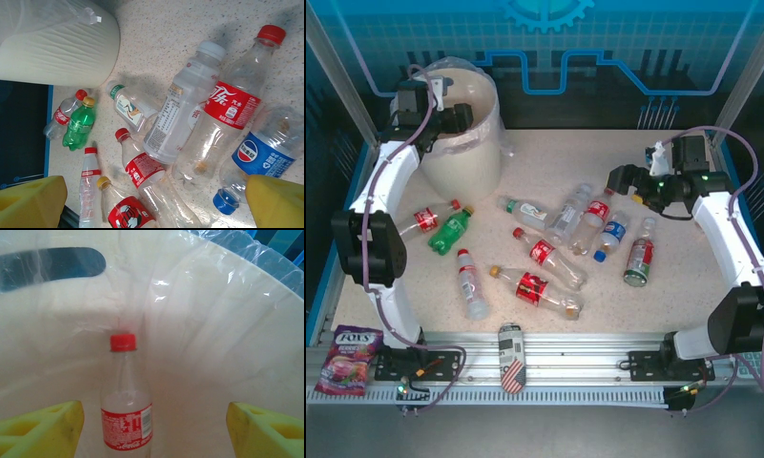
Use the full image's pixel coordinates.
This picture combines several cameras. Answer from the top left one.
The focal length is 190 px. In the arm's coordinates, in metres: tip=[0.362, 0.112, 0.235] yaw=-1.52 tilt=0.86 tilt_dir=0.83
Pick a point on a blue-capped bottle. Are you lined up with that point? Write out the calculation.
Blue-capped bottle: pixel (259, 157)
Where the gripper would land if lowered vertically: (243, 156)
Offset right in the picture ≈ 0.017 m
Offset up in the picture ≈ 0.000 m
Picture right, in the arm's axes = (cos(yaw), sin(yaw)) = (cos(-1.52), sin(-1.52)) = (0.051, -0.999)
Picture up, in the arm's axes = (-sin(yaw), cos(yaw)) = (0.999, 0.051)
Move = offset right · picture right + offset up · picture up = 0.017 · (0.051, -0.999) + 0.000 · (0.999, 0.051) = (0.001, -0.017) m
Goal = tip + move = (0.362, 0.112) + (0.001, -0.017) = (0.363, 0.095) m
Length of the move = √(0.001² + (-0.017)²) = 0.017 m
Lined up (within 0.02 m)? 0.017 < 0.02, so yes
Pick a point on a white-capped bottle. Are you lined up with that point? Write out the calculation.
White-capped bottle: pixel (183, 109)
Where the gripper would land if lowered vertically: (243, 156)
Offset right in the picture ≈ -0.079 m
Offset up in the picture ≈ 0.064 m
Picture right, in the arm's axes = (cos(yaw), sin(yaw)) = (cos(-1.52), sin(-1.52)) = (0.051, -0.999)
Picture up, in the arm's axes = (-sin(yaw), cos(yaw)) = (0.999, 0.051)
Move = offset right · picture right + offset up · picture up = -0.079 · (0.051, -0.999) + 0.064 · (0.999, 0.051) = (0.060, 0.082) m
Goal = tip + move = (0.362, 0.112) + (0.060, 0.082) = (0.422, 0.194) m
Length of the move = √(0.060² + 0.082²) = 0.102 m
Lined up (within 0.02 m)? 0.102 ≥ 0.02, so no
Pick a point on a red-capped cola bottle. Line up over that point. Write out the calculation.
Red-capped cola bottle: pixel (228, 114)
Where the gripper would land if lowered vertically: (243, 156)
Offset right in the picture ≈ -0.014 m
Offset up in the picture ≈ 0.051 m
Picture right, in the arm's axes = (cos(yaw), sin(yaw)) = (cos(-1.52), sin(-1.52)) = (0.051, -0.999)
Picture up, in the arm's axes = (-sin(yaw), cos(yaw)) = (0.999, 0.051)
Move = offset right · picture right + offset up · picture up = -0.014 · (0.051, -0.999) + 0.051 · (0.999, 0.051) = (0.050, 0.017) m
Goal = tip + move = (0.362, 0.112) + (0.050, 0.017) = (0.412, 0.129) m
Length of the move = √(0.050² + 0.017²) = 0.053 m
Lined up before the move (within 0.02 m)? 0.053 ≥ 0.02, so no
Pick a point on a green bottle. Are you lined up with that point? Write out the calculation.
Green bottle: pixel (78, 125)
Where the gripper would land if lowered vertically: (243, 156)
Offset right in the picture ≈ -0.410 m
Offset up in the picture ≈ 0.053 m
Picture right, in the arm's axes = (cos(yaw), sin(yaw)) = (cos(-1.52), sin(-1.52)) = (0.051, -0.999)
Picture up, in the arm's axes = (-sin(yaw), cos(yaw)) = (0.999, 0.051)
Move = offset right · picture right + offset up · picture up = -0.410 · (0.051, -0.999) + 0.053 · (0.999, 0.051) = (0.032, 0.412) m
Goal = tip + move = (0.362, 0.112) + (0.032, 0.412) = (0.394, 0.524) m
Length of the move = √(0.032² + 0.412²) = 0.413 m
Lined up (within 0.02 m)? 0.413 ≥ 0.02, so no
